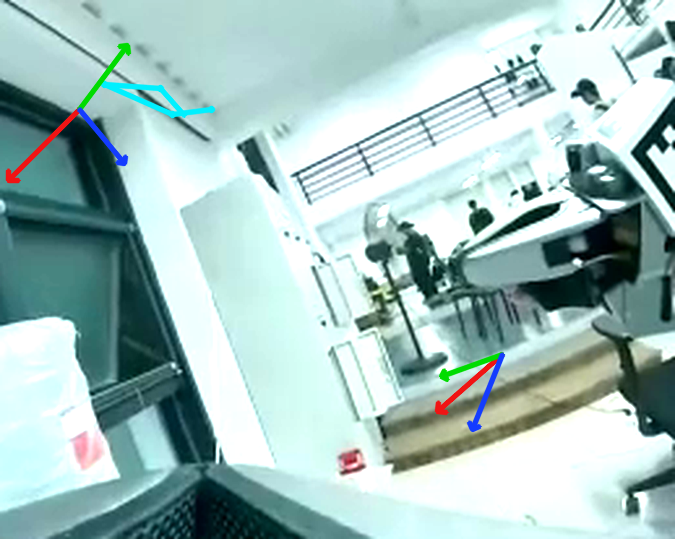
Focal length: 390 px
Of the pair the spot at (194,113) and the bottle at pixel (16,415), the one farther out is the spot at (194,113).
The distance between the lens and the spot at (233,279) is 1.86 metres.
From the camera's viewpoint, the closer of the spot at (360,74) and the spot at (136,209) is the spot at (136,209).
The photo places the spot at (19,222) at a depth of 1.09 metres.
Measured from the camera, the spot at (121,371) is 1.74 metres away.
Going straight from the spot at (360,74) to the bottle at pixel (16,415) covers 3.32 metres.
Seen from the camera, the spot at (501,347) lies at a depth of 3.31 metres.
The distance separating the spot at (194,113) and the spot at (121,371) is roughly 2.01 metres.
